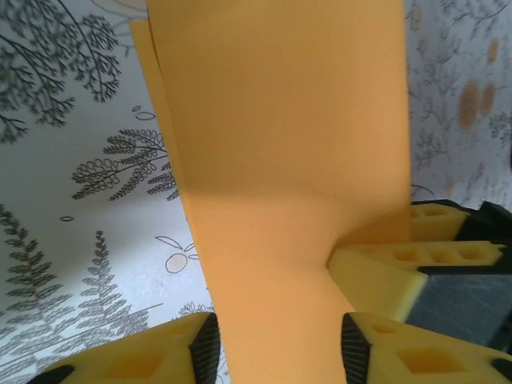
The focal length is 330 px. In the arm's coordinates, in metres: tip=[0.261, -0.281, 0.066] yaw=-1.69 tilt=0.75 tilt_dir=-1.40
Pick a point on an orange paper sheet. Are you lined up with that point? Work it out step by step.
Orange paper sheet: pixel (283, 93)
Where the gripper would land if lowered straight down: (194, 269)
Error right in the image ≈ 0.029 m
Error up in the image ≈ 0.066 m
Image right, in the arm's axes = (cos(yaw), sin(yaw)) = (cos(-1.69), sin(-1.69)) = (-0.119, -0.993)
Image up, in the arm's axes = (-sin(yaw), cos(yaw)) = (0.993, -0.119)
Move = error right × image right + error up × image up = 0.029 × (-0.119, -0.993) + 0.066 × (0.993, -0.119) = (0.062, -0.037) m
Goal = tip + move = (0.261, -0.281) + (0.062, -0.037) = (0.323, -0.318) m
Distance to move = √(0.062² + (-0.037)²) = 0.072 m
Lined up (within 0.02 m)? 0.072 ≥ 0.02, so no
